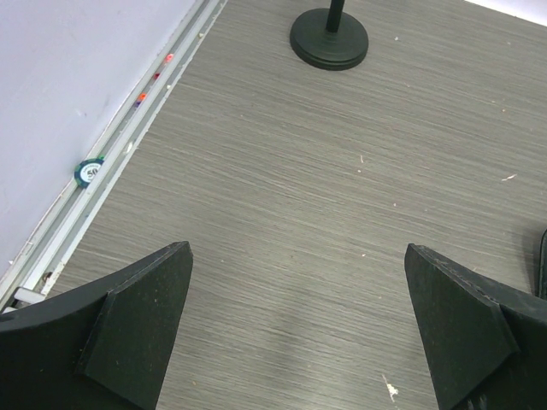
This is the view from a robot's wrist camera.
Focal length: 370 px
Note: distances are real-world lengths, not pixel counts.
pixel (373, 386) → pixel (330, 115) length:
30 centimeters
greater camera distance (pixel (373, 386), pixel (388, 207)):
Pixel (388, 207)
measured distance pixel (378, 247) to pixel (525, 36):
46 centimeters
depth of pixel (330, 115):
45 centimeters
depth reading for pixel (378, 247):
38 centimeters
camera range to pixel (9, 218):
38 centimeters
